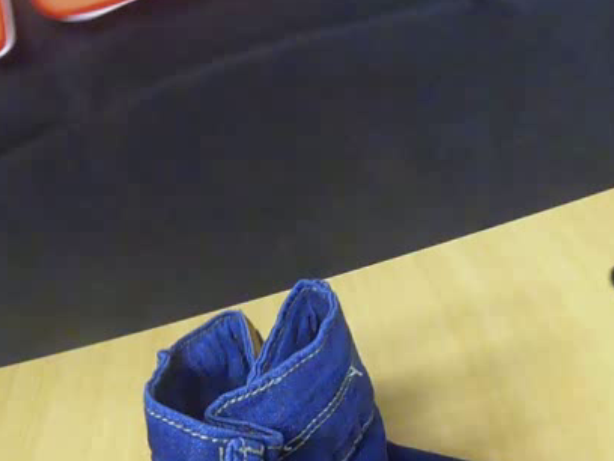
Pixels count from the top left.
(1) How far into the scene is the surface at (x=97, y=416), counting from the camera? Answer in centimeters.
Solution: about 47.7 cm
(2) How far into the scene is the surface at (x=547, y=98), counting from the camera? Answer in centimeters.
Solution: about 41.6 cm
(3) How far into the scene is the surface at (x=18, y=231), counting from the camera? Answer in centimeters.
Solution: about 40.5 cm
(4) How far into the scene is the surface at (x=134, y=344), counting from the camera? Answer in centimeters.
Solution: about 56.9 cm
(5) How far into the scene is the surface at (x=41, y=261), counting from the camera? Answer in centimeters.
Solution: about 44.3 cm
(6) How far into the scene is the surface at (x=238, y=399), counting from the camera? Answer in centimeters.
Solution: about 12.3 cm
